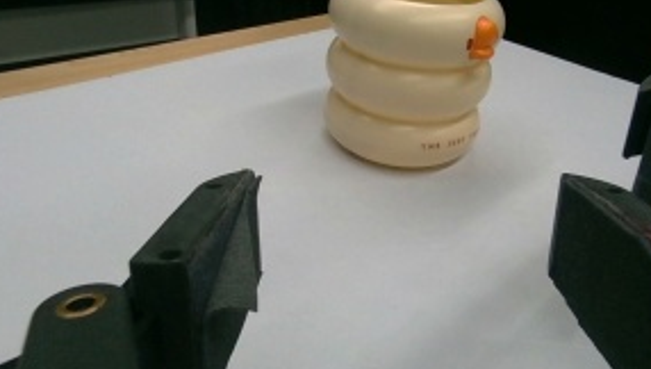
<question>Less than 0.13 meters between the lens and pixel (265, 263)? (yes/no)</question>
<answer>No.</answer>
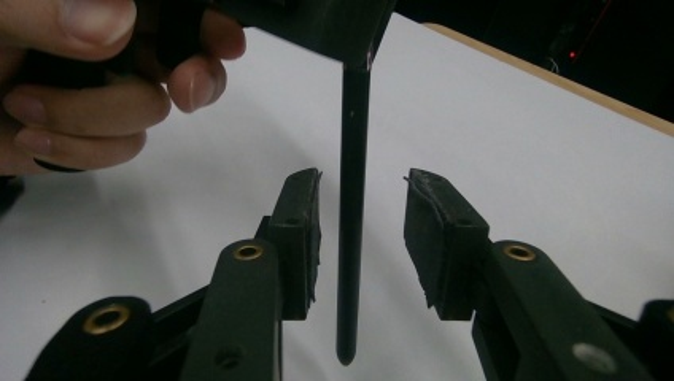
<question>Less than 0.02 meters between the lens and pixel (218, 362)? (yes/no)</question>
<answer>No.</answer>
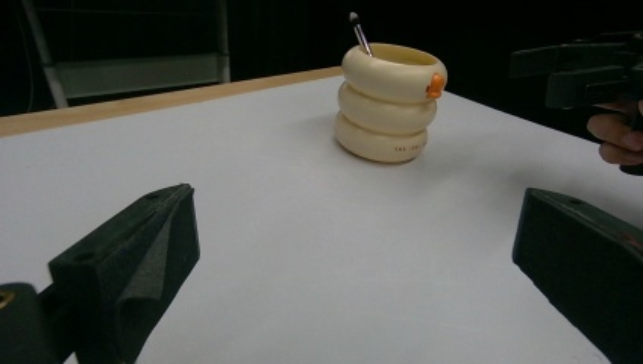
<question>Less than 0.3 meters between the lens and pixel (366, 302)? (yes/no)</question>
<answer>Yes.</answer>
